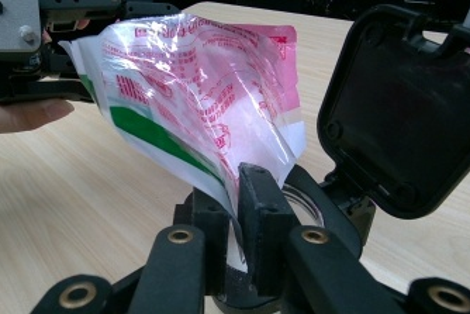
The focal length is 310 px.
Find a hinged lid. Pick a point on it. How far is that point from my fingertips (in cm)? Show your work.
Where the fingertips would meet: pixel (226, 186), depth: about 11.2 cm
Hinged lid: pixel (410, 114), depth: about 12.0 cm
Forward = object depth - fingertip depth = 12.0 - 11.2 = 0.8 cm
Right of the fingertips: about 7.4 cm
Down from the fingertips: about -2.8 cm
Distance = sqrt(forward^2 + right^2 + down^2) = sqrt(0.8^2 + 7.4^2 + (-2.8)^2) = 8.0 cm
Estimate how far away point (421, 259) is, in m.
0.207
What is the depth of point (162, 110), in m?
0.093
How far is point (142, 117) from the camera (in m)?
0.092
